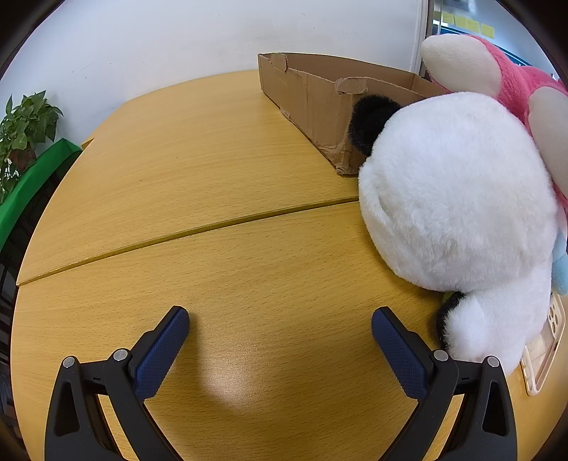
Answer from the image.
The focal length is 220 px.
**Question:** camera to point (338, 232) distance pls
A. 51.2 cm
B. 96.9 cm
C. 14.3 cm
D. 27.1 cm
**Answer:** C.

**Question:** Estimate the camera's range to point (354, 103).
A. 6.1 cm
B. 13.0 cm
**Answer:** B.

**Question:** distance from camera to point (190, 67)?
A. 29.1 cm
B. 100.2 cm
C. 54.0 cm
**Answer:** C.

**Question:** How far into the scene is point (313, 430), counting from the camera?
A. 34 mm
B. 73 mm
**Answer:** B.

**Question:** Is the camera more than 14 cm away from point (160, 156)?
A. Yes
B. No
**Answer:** A.

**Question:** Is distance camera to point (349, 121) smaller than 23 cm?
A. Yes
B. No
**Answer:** A.

